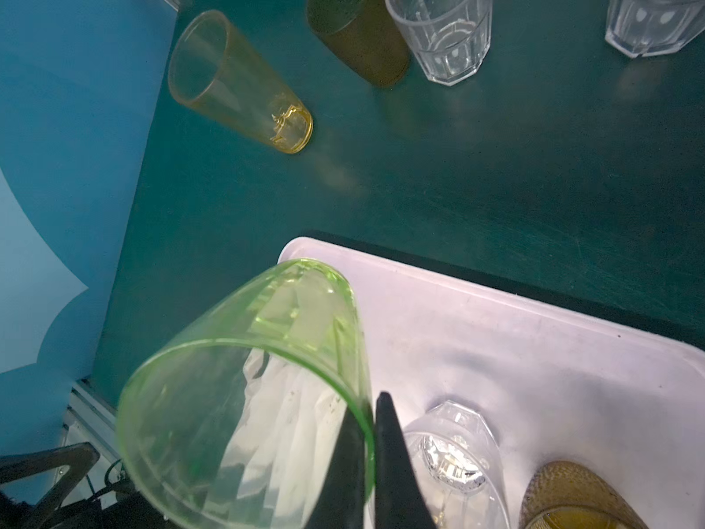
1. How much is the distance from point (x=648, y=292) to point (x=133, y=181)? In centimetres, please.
73.7
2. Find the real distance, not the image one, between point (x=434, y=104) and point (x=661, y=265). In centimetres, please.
22.6
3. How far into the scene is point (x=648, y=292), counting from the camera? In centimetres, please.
20.8
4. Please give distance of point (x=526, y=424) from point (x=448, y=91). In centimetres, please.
29.0
